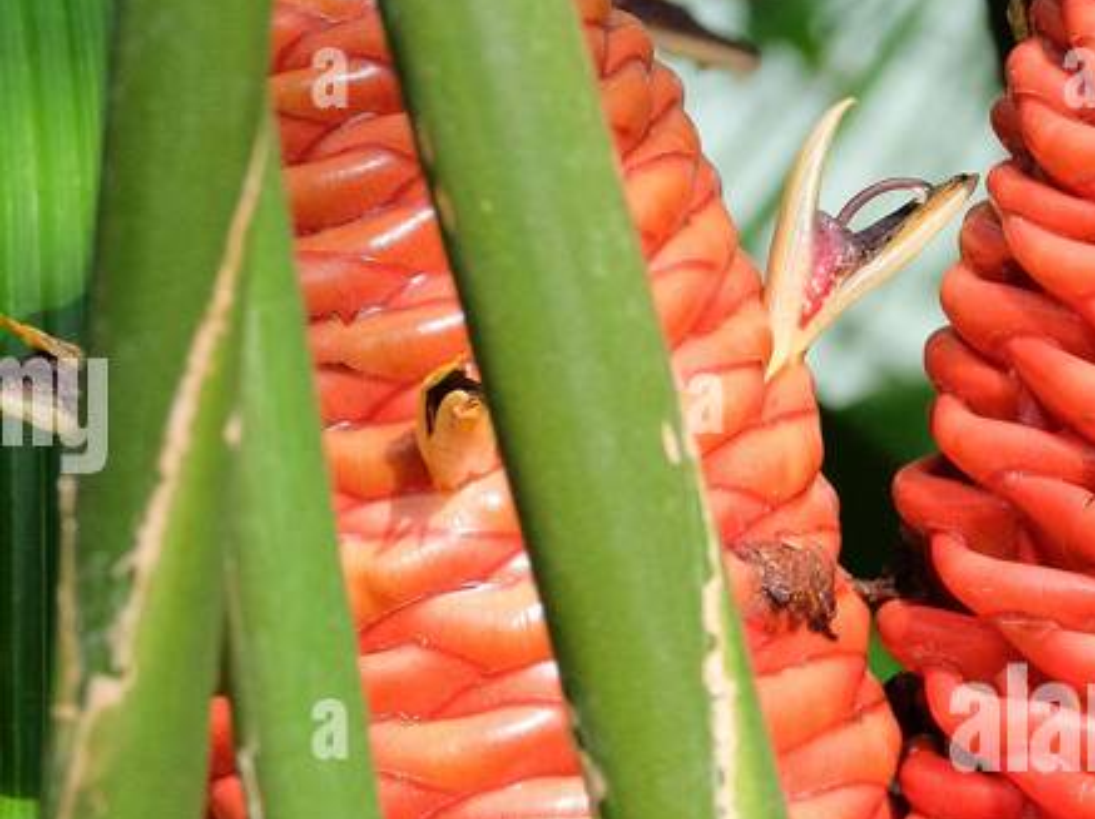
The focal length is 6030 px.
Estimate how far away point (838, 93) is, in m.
1.04
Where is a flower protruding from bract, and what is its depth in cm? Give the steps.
Pixel: (845, 241)
Edges: (770, 374), (903, 176)
Apparent size = √((903 - 770)² + (374 - 176)²) = 239 px
True size ≈ 2.3 cm
Depth = focal length × true size / apparent size = 6030 × 2.3 / 239 = 58.0 cm
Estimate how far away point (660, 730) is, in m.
0.49
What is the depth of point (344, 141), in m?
0.58
